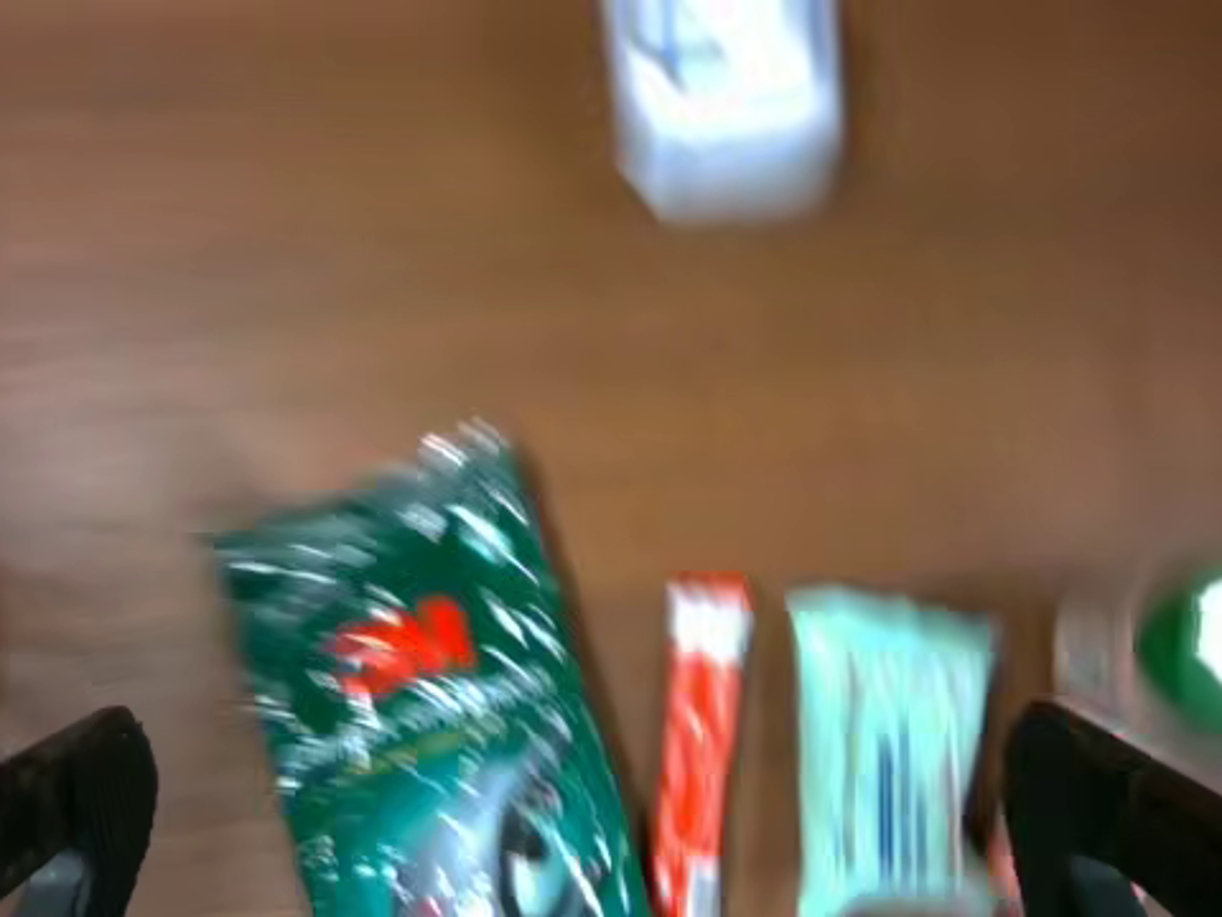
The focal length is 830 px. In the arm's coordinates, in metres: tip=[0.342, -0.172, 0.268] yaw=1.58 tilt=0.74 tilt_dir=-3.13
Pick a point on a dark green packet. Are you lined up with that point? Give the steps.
Dark green packet: pixel (446, 788)
Going straight down, the gripper lands at: (579, 716)
Error right in the picture: about -0.055 m
Error up in the picture: about -0.029 m
Picture right, in the arm's axes = (cos(yaw), sin(yaw)) = (cos(1.58), sin(1.58)) = (-0.009, 1.000)
Picture up, in the arm's axes = (-sin(yaw), cos(yaw)) = (-1.000, -0.009)
Move = error right * picture right + error up * picture up = -0.055 * (-0.009, 1.000) + (-0.029) * (-1.000, -0.009) = (0.029, -0.055) m
New position = tip + move = (0.342, -0.172) + (0.029, -0.055) = (0.371, -0.227) m
Distance to move = sqrt(0.029^2 + (-0.055)^2) = 0.062 m
Lined up (within 0.02 m)? 0.062 >= 0.02, so no
